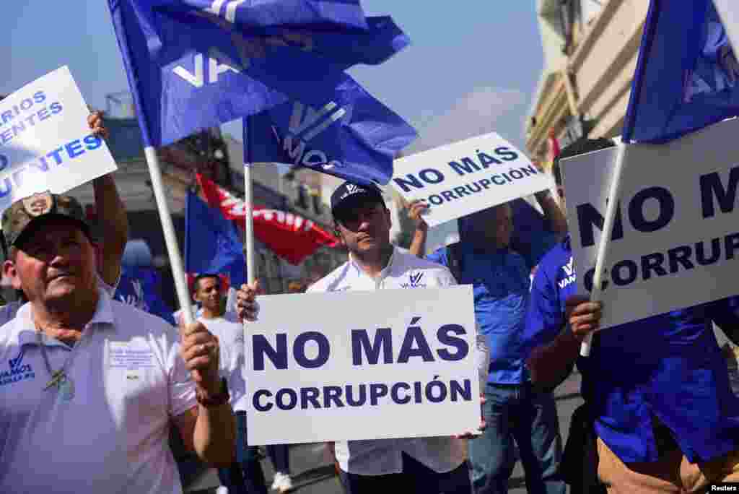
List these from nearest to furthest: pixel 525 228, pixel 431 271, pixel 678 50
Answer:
pixel 678 50 → pixel 431 271 → pixel 525 228

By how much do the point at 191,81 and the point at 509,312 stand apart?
9.77 ft

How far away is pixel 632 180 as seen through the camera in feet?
10.9

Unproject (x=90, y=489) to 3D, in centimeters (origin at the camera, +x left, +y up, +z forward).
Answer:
(82, -71, 292)

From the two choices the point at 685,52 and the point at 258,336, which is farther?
the point at 258,336

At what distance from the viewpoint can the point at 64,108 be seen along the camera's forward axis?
15.4ft

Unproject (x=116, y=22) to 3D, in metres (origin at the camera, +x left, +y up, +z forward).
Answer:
(0.81, 0.72, 3.20)

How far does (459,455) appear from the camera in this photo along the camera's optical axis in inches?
167

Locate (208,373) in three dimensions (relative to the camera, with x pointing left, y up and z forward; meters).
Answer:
(0.45, -0.36, 2.81)

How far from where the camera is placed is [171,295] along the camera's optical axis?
2491 centimetres

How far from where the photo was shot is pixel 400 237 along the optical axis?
25.8 metres

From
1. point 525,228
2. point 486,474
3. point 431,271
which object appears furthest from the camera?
point 525,228

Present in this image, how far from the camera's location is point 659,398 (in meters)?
3.44

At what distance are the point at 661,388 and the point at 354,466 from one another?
1.39 m

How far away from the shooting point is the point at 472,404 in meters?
3.95

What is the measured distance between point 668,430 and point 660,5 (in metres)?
1.45

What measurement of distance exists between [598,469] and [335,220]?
5.40 feet

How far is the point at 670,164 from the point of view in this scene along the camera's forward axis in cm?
336

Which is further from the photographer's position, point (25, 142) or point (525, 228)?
point (525, 228)

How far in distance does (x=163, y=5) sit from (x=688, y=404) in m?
2.26

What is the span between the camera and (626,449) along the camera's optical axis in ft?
11.4

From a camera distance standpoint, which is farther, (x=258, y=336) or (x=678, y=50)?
(x=258, y=336)

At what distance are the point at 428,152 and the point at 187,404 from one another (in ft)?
12.2
